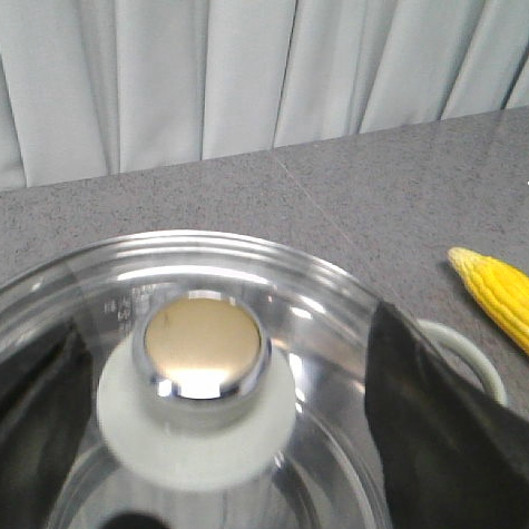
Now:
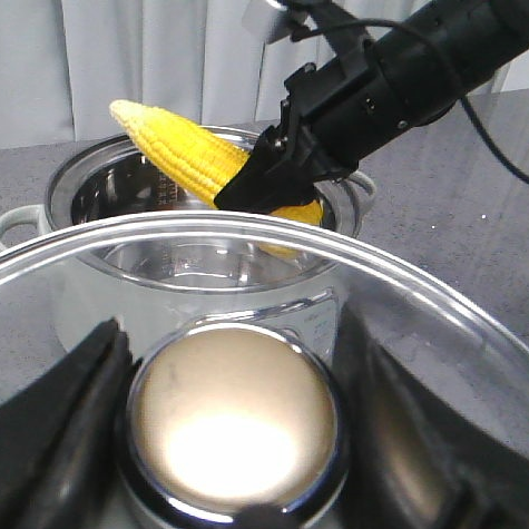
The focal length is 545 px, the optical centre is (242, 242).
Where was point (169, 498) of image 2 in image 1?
moved
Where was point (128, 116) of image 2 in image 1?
moved
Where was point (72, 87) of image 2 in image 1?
[16, 118]
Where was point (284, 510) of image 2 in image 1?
moved
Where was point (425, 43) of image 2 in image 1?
out of view
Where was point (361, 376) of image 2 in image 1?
on the gripper
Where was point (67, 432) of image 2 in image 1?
on the gripper
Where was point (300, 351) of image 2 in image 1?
moved
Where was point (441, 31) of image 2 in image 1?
out of view
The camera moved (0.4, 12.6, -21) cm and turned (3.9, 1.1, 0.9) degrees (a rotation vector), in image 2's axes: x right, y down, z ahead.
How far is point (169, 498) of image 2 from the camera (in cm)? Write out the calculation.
Match in image 1: it moved, so can't triangulate
Depth by eye ~ 8.7 cm
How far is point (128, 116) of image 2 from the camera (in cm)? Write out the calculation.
Match in image 1: it moved, so can't triangulate
Depth by eye ~ 41.7 cm
